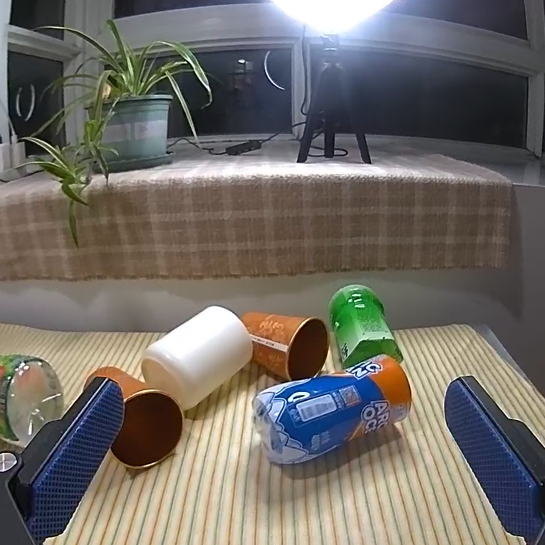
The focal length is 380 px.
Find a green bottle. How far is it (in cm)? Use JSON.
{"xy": [364, 325], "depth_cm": 38.5}
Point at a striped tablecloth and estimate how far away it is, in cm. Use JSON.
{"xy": [292, 539], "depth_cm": 21.7}
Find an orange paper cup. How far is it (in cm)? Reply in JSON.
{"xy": [143, 424], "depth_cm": 28.8}
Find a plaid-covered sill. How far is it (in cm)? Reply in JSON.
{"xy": [230, 222], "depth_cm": 46.6}
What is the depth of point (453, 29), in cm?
104.3
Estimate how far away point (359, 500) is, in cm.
24.7
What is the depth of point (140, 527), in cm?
21.8
